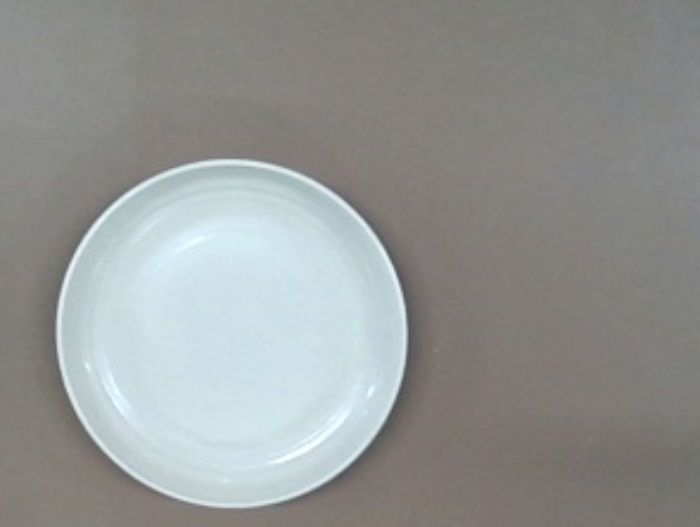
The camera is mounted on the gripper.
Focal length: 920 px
* **the point at (653, 407) depth value:** 21.8in.
* **beige plate position in the image:** (231, 331)
* **distance from camera to the point at (596, 58):** 21.3in.
